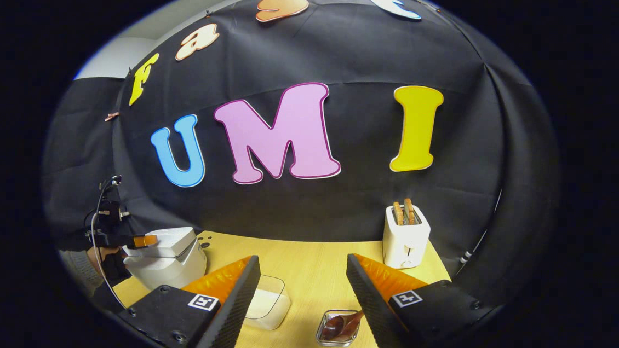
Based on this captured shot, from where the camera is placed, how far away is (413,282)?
0.258 ft

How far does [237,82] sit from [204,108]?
0.505ft

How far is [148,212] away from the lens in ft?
2.110

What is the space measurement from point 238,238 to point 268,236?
7.37 inches

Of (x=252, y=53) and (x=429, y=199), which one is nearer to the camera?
(x=252, y=53)

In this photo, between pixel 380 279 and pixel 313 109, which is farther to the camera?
pixel 313 109

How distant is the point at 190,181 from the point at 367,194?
67.8 cm

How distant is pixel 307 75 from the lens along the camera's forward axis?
0.414 metres

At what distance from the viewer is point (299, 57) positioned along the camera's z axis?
0.395 metres

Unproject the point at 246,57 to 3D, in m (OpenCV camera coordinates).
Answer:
(-0.182, -0.414, 0.408)

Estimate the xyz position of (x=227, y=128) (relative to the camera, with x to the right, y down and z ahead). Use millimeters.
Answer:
(-255, -167, 494)

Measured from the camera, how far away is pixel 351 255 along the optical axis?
0.429 ft

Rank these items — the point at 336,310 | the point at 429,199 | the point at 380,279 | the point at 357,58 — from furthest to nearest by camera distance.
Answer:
the point at 429,199, the point at 357,58, the point at 336,310, the point at 380,279

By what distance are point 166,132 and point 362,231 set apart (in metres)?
0.906

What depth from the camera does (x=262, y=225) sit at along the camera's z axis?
68.0 centimetres

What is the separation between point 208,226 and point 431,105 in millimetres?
1088

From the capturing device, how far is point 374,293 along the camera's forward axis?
7.6cm

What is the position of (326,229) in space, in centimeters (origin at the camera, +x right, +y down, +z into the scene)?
(6.8, 23.7, 63.6)

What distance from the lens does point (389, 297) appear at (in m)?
0.068

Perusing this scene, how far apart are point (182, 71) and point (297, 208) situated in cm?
76.7

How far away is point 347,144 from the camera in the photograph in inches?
19.02

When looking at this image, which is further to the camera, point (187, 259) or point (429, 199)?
point (429, 199)

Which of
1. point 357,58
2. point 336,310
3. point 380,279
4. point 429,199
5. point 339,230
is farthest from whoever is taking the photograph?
point 339,230
